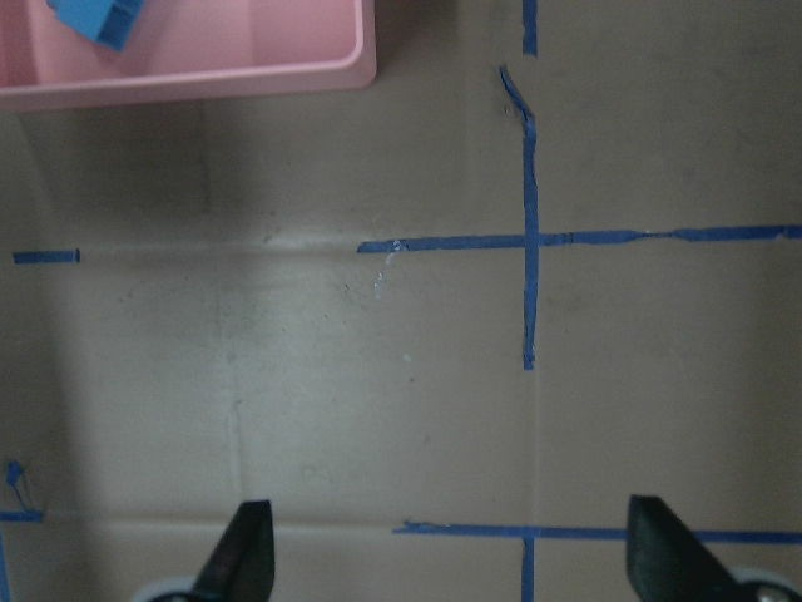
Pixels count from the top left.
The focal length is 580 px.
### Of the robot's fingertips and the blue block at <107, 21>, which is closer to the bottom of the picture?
the robot's fingertips

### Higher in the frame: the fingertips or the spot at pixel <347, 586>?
the fingertips

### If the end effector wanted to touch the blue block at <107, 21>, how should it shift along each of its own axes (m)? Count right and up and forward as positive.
-0.227, 0.232, 0.278

